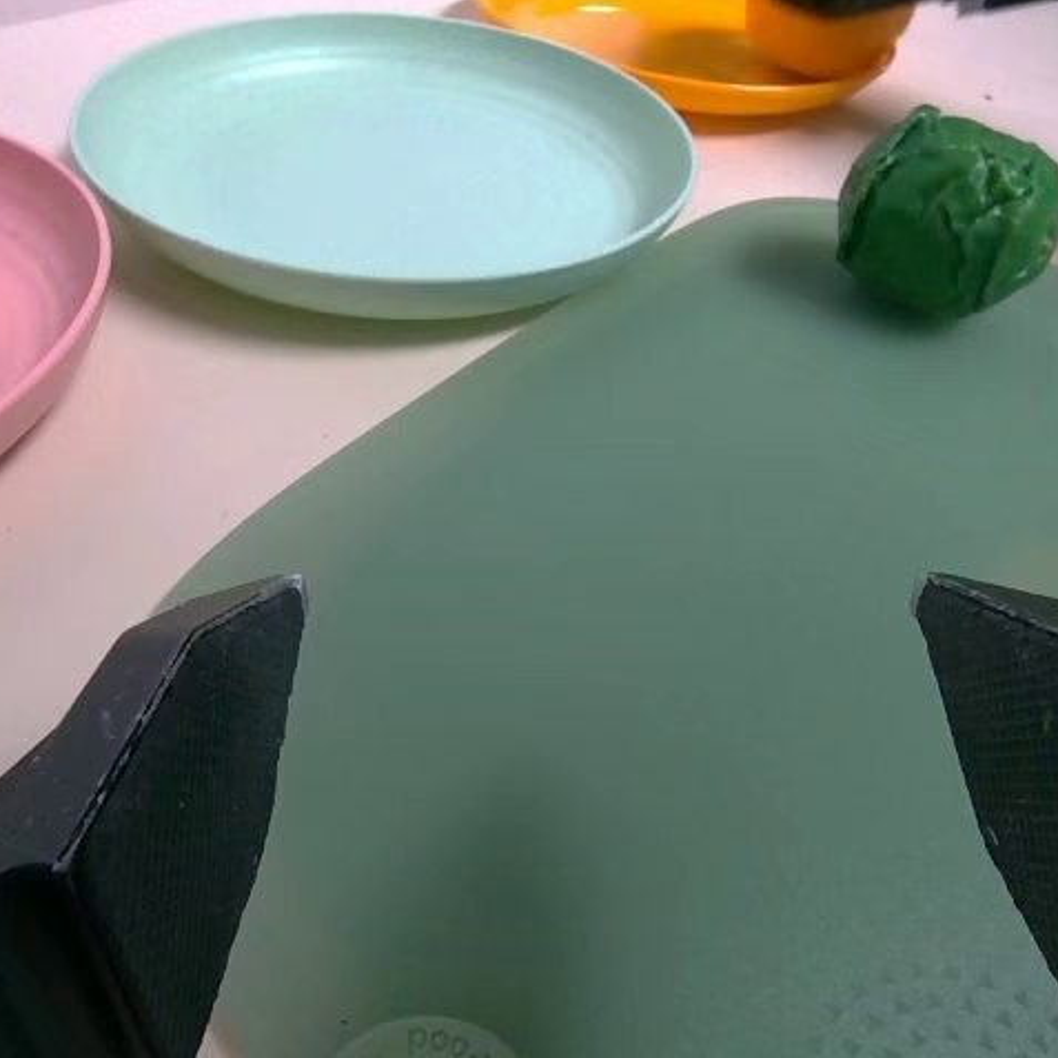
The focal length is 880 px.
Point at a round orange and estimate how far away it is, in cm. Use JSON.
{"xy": [821, 47], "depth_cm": 38.3}
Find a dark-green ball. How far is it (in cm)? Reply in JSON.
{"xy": [954, 205], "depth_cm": 23.2}
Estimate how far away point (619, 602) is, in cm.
18.3
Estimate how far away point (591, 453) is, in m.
0.214
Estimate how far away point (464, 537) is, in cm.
19.2
